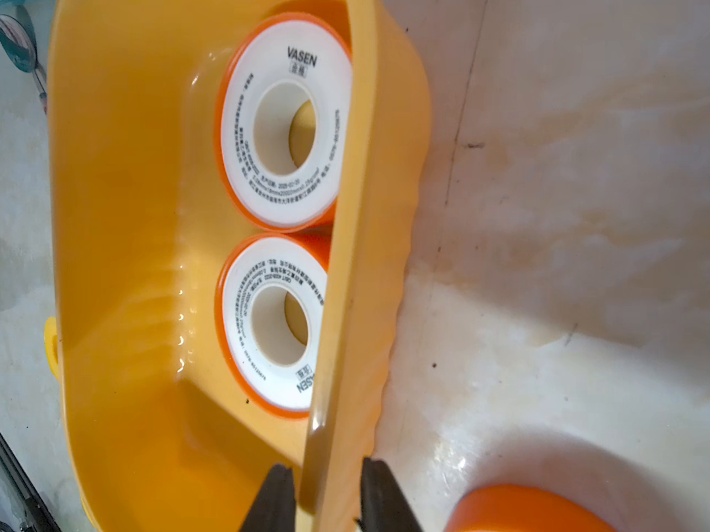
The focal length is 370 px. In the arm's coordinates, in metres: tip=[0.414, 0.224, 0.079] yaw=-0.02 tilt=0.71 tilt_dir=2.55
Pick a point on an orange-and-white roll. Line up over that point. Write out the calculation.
Orange-and-white roll: at (275, 273)
Where the gripper would land: (335, 480)
Gap right in the picture ≈ -0.055 m
Gap up in the picture ≈ 0.044 m
Picture right, in the arm's axes = (cos(yaw), sin(yaw)) = (cos(-0.02), sin(-0.02)) = (1.000, -0.020)
Picture up, in the arm's axes = (-sin(yaw), cos(yaw)) = (0.020, 1.000)
Move = gap right × picture right + gap up × picture up = -0.055 × (1.000, -0.020) + 0.044 × (0.020, 1.000) = (-0.054, 0.045) m
Goal = tip + move = (0.414, 0.224) + (-0.054, 0.045) = (0.360, 0.269) m
Length of the move = √((-0.054)² + 0.045²) = 0.070 m
Lined up already (within 0.02 m)? 0.070 ≥ 0.02, so no
